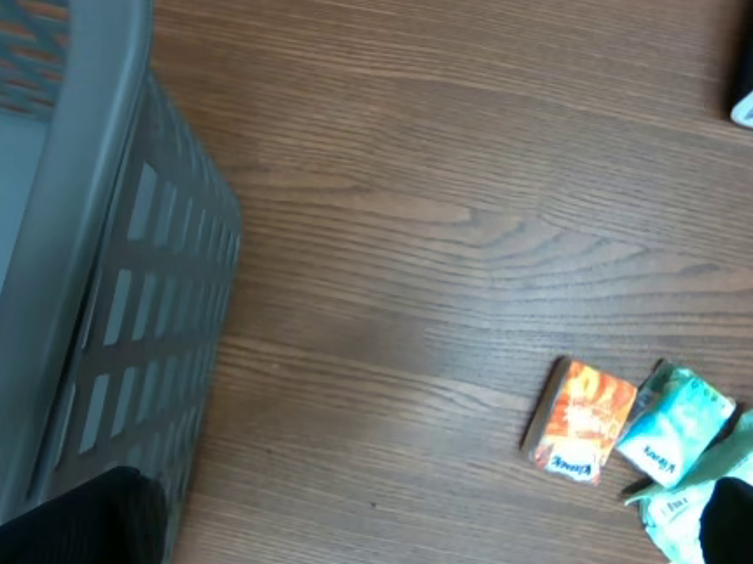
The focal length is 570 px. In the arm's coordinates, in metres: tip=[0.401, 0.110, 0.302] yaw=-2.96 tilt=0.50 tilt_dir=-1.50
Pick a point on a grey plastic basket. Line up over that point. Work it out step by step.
Grey plastic basket: pixel (53, 215)
Going straight down, the gripper lands at: (398, 368)
Gap right in the image ≈ -0.075 m
Gap up in the image ≈ 0.051 m
Image right, in the arm's axes = (cos(yaw), sin(yaw)) = (cos(-2.96), sin(-2.96)) = (-0.984, -0.181)
Image up, in the arm's axes = (-sin(yaw), cos(yaw)) = (0.181, -0.984)
Move = gap right × image right + gap up × image up = -0.075 × (-0.984, -0.181) + 0.051 × (0.181, -0.984) = (0.083, -0.037) m
Goal = tip + move = (0.401, 0.110) + (0.083, -0.037) = (0.484, 0.073) m
Length of the move = √(0.083² + (-0.037)²) = 0.091 m
Already lined up (within 0.02 m)? 0.091 ≥ 0.02, so no
